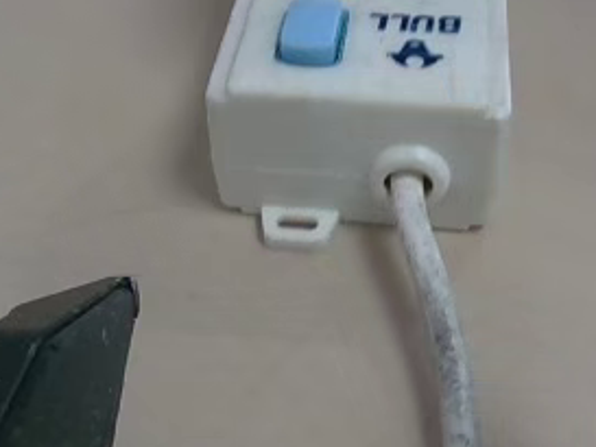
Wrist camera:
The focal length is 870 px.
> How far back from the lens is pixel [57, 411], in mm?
It's roughly 77 millimeters from the lens.
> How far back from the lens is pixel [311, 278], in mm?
It's roughly 164 millimeters from the lens.
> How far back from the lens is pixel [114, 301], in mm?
It's roughly 95 millimeters from the lens.
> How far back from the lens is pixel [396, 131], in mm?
It's roughly 158 millimeters from the lens.
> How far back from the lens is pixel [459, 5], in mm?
It's roughly 173 millimeters from the lens.
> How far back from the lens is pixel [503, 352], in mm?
It's roughly 152 millimeters from the lens.
